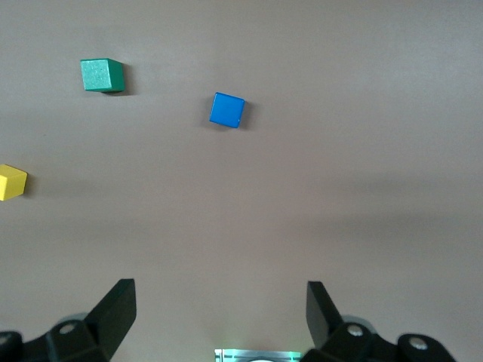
Question: How wide should I open the fingers to get around the small blue cube at 227,108? Tell me briefly.
Answer: Roughly 4.9 centimetres.

Question: So how far away from us is the green cube at 103,75 in this picture? Tell me briefly.
Answer: The depth is 48.7 centimetres.

Question: Depth estimate for the small blue cube at 227,108, please. Tell me briefly.
Answer: Close to 48.8 centimetres.

